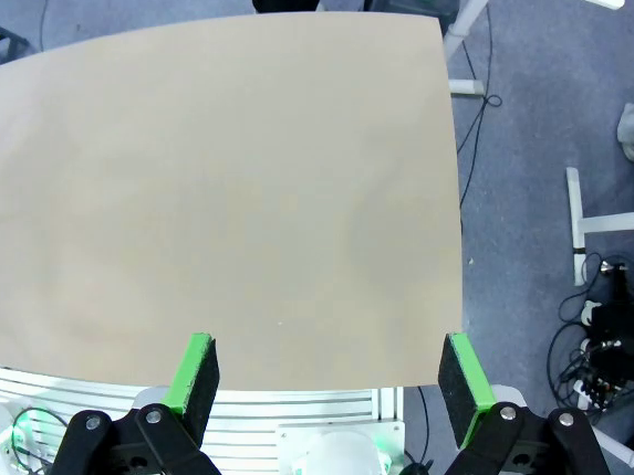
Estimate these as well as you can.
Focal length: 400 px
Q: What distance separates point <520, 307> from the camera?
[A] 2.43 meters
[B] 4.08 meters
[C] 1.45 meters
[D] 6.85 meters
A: C
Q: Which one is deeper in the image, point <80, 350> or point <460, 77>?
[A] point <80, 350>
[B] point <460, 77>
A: B
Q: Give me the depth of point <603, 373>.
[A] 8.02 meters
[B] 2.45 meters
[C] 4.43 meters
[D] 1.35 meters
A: D
